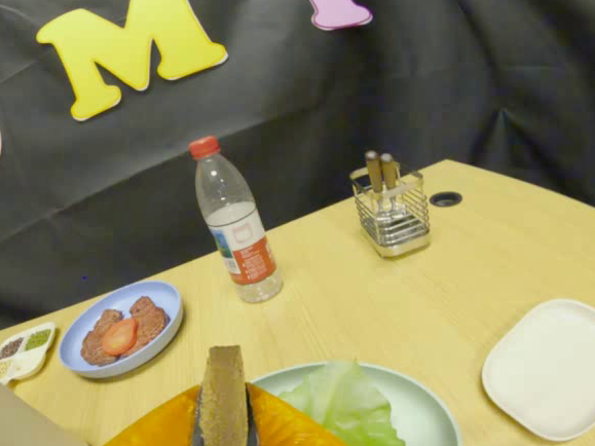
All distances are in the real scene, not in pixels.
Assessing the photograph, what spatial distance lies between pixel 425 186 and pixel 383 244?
0.291 metres

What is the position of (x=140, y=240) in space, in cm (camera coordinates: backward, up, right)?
(-65.2, -4.2, -33.5)

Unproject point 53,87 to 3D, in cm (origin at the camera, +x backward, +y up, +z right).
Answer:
(-49.6, 34.4, -48.7)

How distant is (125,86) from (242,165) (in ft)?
1.043

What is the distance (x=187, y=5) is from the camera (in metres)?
0.537

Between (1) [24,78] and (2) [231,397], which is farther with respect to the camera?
(1) [24,78]

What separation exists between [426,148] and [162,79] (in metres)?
0.657

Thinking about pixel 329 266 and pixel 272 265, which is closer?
pixel 272 265

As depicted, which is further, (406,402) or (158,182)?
(158,182)

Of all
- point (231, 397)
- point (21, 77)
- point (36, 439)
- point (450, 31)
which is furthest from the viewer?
point (450, 31)

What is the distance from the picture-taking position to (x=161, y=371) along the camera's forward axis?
31.3 centimetres

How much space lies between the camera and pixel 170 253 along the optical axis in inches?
26.95

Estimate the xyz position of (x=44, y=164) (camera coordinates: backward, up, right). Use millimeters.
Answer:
(-532, 152, -516)

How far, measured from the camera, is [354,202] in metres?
0.644

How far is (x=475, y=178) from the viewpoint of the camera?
60.6 centimetres

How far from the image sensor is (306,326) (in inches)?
13.76

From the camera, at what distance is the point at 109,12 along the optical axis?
48.2cm

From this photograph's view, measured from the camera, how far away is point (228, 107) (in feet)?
2.096

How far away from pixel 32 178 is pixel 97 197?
16.4cm

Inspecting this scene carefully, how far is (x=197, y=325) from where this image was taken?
15.59 inches

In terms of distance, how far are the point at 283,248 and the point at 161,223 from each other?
0.941 feet

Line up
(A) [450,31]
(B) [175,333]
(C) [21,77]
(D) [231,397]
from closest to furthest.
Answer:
(D) [231,397] < (B) [175,333] < (C) [21,77] < (A) [450,31]

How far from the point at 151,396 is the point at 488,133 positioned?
1031 millimetres
